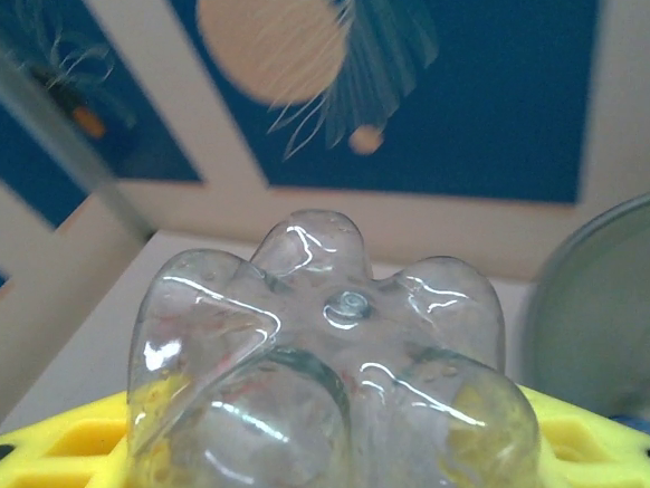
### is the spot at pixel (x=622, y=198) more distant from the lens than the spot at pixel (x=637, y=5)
Yes.

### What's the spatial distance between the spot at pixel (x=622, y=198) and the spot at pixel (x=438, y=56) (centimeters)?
Around 23.2 cm.

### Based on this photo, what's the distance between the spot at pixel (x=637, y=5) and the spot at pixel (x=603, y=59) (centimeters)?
Around 4.2 cm.

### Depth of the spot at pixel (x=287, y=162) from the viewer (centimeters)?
Around 60.5 cm.

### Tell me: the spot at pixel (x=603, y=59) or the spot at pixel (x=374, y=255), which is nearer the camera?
The spot at pixel (x=603, y=59).

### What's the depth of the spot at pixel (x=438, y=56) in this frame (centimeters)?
Around 40.1 cm.

